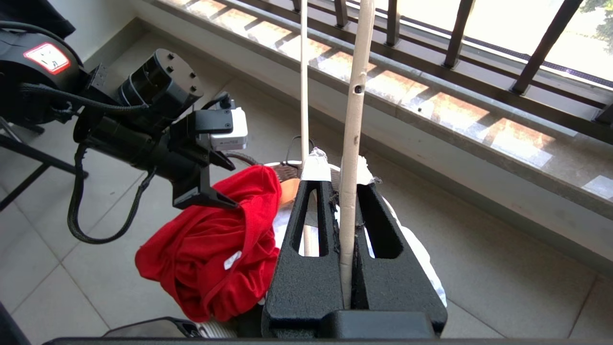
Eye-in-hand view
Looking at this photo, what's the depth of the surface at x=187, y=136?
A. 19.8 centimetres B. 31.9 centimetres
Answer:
B
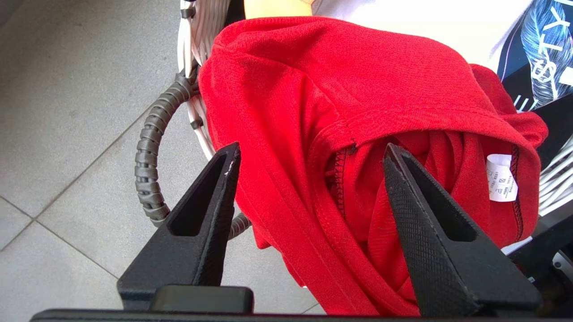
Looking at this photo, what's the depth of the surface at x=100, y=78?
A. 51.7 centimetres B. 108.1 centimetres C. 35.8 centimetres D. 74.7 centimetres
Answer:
A
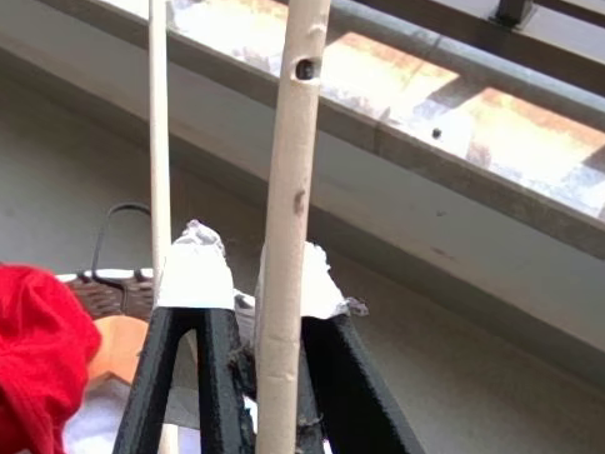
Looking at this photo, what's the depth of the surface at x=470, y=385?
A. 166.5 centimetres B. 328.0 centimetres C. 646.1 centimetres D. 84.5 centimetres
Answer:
D
